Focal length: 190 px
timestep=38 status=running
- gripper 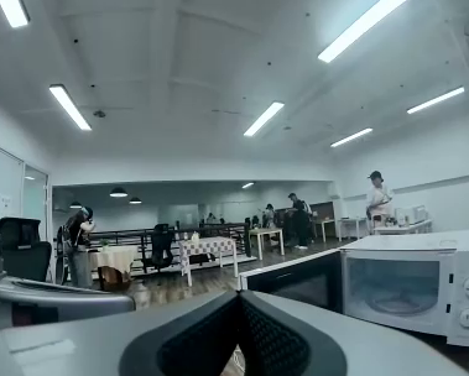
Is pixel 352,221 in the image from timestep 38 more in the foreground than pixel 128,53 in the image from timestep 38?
no
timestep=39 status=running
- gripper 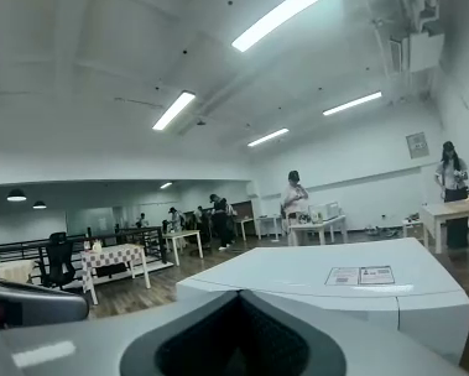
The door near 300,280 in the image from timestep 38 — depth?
Maybe 0.47 m.
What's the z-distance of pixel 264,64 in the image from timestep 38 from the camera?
Pixel 264,64 in the image from timestep 38 sits about 2.93 m away.
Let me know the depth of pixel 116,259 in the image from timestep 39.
Its depth is about 2.51 m.
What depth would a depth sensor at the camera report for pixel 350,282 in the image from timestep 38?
The depth is 0.52 m.
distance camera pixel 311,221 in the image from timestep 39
2.80 m.
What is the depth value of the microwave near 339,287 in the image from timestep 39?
Depth: 0.21 m.
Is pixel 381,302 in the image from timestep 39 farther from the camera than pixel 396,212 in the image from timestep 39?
no
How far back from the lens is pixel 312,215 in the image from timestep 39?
Estimated at 2.77 m.
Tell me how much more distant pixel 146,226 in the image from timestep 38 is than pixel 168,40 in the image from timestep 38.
My estimate is 3.09 m.
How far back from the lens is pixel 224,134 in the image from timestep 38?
Roughly 4.91 m from the viewpoint.
